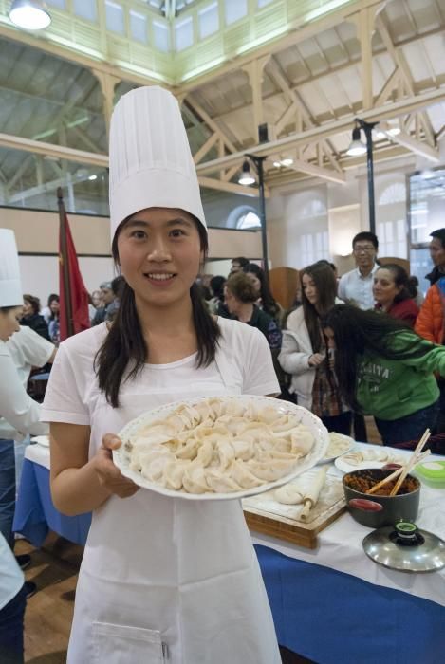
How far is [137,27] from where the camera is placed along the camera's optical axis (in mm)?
7820

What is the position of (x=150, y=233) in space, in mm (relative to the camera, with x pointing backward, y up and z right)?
(-872, 185, -136)

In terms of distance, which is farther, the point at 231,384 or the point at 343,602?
the point at 343,602

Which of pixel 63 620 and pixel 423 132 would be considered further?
pixel 423 132

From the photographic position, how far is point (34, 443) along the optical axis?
2420mm

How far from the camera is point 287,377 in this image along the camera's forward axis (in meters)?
3.03

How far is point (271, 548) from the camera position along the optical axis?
1356mm

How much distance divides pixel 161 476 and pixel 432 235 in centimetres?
297

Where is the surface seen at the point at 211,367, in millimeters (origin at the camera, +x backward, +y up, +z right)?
(-935, -72, -23)

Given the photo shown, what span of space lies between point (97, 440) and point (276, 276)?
8.68 metres

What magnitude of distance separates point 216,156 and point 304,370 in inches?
342

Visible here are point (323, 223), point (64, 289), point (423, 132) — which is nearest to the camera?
point (64, 289)

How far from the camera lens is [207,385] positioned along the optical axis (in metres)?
0.91

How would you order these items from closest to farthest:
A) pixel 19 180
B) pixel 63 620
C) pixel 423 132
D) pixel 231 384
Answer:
pixel 231 384 → pixel 63 620 → pixel 19 180 → pixel 423 132

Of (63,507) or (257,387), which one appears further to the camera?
(257,387)

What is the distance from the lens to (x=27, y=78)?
7262 mm

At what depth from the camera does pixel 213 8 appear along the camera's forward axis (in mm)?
7625

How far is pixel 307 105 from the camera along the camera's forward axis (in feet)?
30.1

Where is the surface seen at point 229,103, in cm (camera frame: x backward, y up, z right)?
(-942, 465, 14)

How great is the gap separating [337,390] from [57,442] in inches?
76.1

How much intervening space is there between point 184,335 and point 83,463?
12.7 inches

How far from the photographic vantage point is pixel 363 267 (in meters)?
3.63

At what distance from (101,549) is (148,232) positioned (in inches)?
23.6
